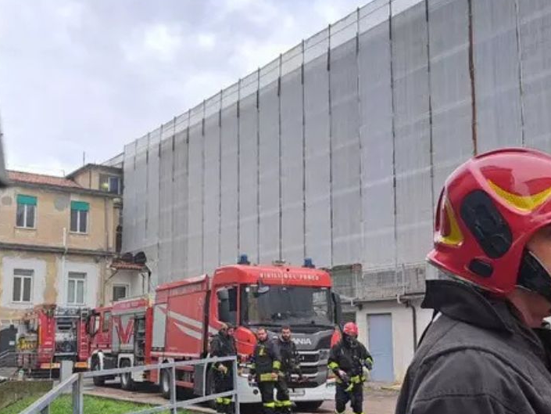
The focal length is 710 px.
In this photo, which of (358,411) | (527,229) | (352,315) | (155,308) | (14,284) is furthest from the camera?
(14,284)

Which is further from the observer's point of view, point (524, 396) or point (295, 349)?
point (295, 349)

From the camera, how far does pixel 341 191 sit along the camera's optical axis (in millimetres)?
28297

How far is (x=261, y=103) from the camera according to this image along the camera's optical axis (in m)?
33.2

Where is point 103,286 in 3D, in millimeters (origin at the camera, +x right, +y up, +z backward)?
(-9815, -4555, -39567)

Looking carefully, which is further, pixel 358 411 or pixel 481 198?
pixel 358 411

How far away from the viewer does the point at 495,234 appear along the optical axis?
2106mm

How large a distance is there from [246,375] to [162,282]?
26143 mm

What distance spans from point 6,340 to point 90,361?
353 inches

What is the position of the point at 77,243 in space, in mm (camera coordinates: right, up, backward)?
(-11173, -2075, -39089)

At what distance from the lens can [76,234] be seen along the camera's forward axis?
39.1 meters

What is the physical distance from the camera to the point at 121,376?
815 inches

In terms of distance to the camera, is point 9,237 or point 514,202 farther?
point 9,237

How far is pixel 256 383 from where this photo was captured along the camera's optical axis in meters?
12.6

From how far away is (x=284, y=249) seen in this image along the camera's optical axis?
101 ft

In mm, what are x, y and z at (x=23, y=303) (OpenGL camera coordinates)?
(-13308, -5073, -36181)

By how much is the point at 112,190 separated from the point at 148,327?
83.5 feet

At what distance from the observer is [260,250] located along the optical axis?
32122mm

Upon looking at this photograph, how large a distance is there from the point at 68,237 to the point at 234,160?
36.8ft

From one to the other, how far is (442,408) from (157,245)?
1512 inches

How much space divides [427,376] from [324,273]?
1365 cm

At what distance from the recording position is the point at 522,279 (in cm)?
210

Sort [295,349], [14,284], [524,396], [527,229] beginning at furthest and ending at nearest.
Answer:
[14,284] → [295,349] → [527,229] → [524,396]
